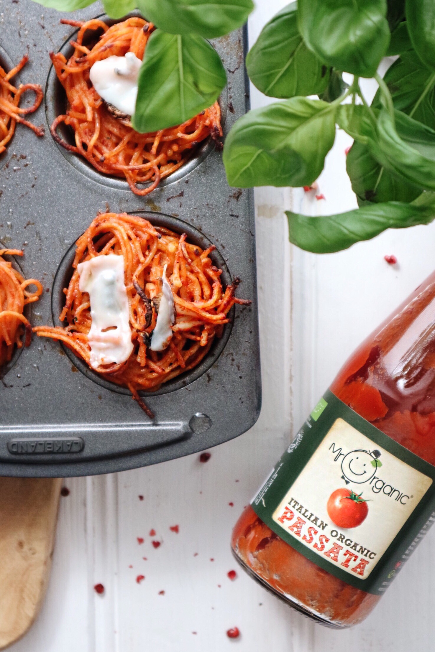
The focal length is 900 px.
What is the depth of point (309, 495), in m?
0.36
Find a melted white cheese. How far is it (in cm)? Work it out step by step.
Pixel: (107, 309)
Edge pixels: (100, 256), (112, 362)
Size in pixels = sqrt((112 - 100)^2 + (362 - 256)^2) = 107 px
Actual size: about 4.5 cm
Distance from the camera = focal length * actual size / size in pixels = 900 * 4.5 / 107 = 37.9 cm
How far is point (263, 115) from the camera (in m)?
0.26
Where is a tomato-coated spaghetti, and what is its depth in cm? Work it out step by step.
Pixel: (145, 299)
Edge pixels: (107, 212), (182, 371)
Size in pixels = sqrt((182 - 107)^2 + (371 - 212)^2) = 176 px
Actual size: about 7.4 cm
Distance from the camera = focal length * actual size / size in pixels = 900 * 7.4 / 176 = 37.8 cm
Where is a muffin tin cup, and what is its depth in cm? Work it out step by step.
Pixel: (68, 133)
Edge pixels: (45, 85), (192, 171)
Size in pixels = sqrt((192 - 45)^2 + (171 - 85)^2) = 170 px
Actual size: about 7.2 cm
Distance from the camera = focal length * actual size / size in pixels = 900 * 7.2 / 170 = 38.1 cm
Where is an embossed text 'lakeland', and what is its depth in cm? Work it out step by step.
Pixel: (45, 446)
Edge pixels: (8, 447), (84, 444)
Size in pixels = sqrt((84 - 8)^2 + (447 - 444)^2) = 76 px
Actual size: about 3.2 cm
Distance from the camera = focal length * actual size / size in pixels = 900 * 3.2 / 76 = 37.9 cm
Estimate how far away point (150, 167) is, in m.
0.38
